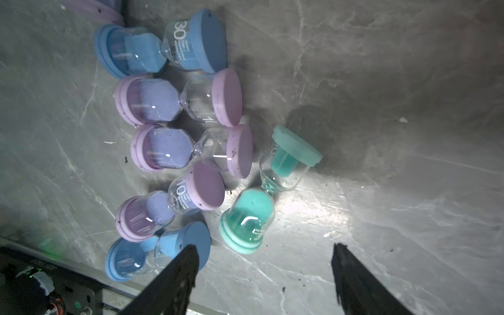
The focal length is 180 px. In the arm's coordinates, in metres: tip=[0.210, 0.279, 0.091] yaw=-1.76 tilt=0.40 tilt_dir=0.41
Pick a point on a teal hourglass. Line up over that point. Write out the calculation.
Teal hourglass: pixel (268, 188)
Where the gripper would land: (281, 197)
Error right in the image ~ -0.009 m
Error up in the image ~ 0.016 m
Image right, in the arm's axes = (cos(yaw), sin(yaw)) = (cos(-1.76), sin(-1.76)) = (-0.188, -0.982)
Image up, in the arm's axes = (-sin(yaw), cos(yaw)) = (0.982, -0.188)
Move = error right * image right + error up * image up = -0.009 * (-0.188, -0.982) + 0.016 * (0.982, -0.188) = (0.017, 0.006) m
Target = tip + move = (0.210, 0.279) + (0.017, 0.006) = (0.227, 0.285) m
Length of the move = sqrt(0.017**2 + 0.006**2) = 0.018 m
Lined up before moving (within 0.02 m)? 0.018 < 0.02, so yes
